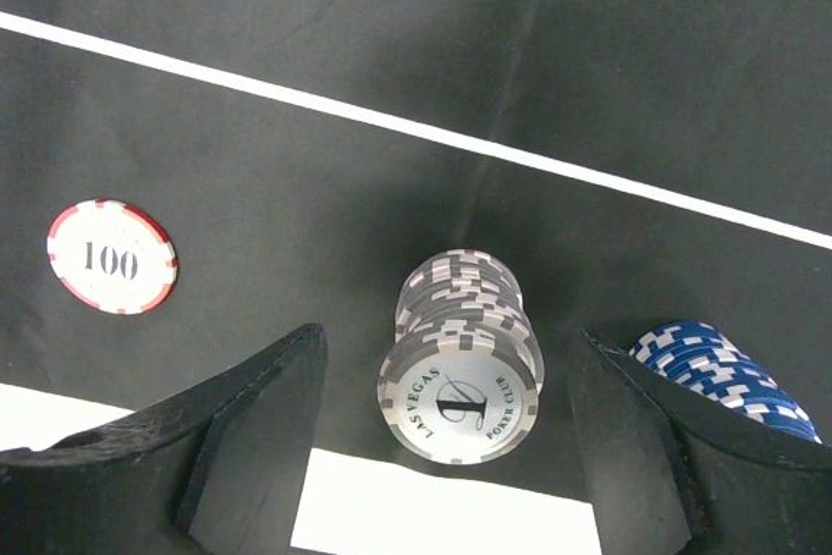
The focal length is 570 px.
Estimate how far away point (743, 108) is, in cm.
16.7
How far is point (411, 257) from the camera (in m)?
0.187
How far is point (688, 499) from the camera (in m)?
0.076
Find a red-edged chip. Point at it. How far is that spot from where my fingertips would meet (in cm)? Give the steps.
Where the fingertips would meet: pixel (447, 339), depth ≈ 14.9 cm
Red-edged chip: pixel (110, 254), depth ≈ 18.3 cm
Ahead = object depth - fingertip depth = 18.3 - 14.9 = 3.4 cm
Right of the fingertips ≈ -11.0 cm
Down from the fingertips ≈ -2.3 cm
Total distance = √(ahead² + right² + down²) = √(3.4² + (-11.0)² + (-2.3)²) = 11.7 cm
